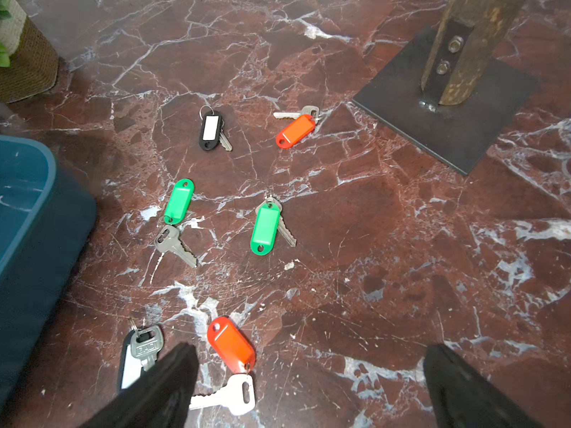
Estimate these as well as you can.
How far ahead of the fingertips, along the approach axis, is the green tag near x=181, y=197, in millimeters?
167 mm.
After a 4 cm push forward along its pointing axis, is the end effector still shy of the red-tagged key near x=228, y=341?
Yep.
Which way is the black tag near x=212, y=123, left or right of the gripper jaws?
Left.
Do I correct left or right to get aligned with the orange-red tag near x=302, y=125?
Left.
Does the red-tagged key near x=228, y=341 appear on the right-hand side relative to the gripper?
Nope.
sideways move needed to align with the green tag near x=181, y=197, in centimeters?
Left by 13.6 cm.
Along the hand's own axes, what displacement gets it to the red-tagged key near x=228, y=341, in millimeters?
Left by 68 mm, then down by 86 mm, then forward by 71 mm.
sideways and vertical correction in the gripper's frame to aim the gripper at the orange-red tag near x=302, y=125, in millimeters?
Left by 11 mm, then up by 52 mm.
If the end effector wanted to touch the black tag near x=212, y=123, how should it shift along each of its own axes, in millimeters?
Left by 115 mm, then up by 53 mm, then forward by 228 mm.
